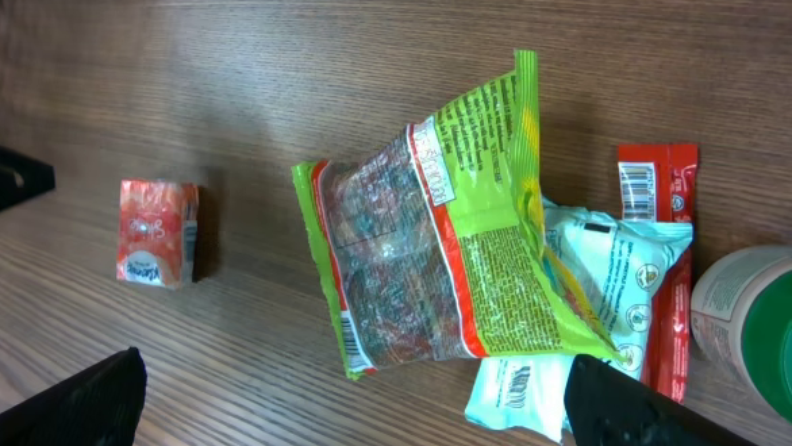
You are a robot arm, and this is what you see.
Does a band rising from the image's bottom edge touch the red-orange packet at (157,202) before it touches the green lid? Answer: no
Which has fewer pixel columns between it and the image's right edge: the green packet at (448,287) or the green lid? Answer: the green lid
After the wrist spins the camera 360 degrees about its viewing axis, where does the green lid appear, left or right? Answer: right
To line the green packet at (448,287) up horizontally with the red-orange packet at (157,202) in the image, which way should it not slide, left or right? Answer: right
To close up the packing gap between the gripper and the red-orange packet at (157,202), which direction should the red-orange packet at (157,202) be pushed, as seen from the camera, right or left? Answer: right
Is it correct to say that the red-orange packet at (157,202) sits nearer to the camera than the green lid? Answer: no
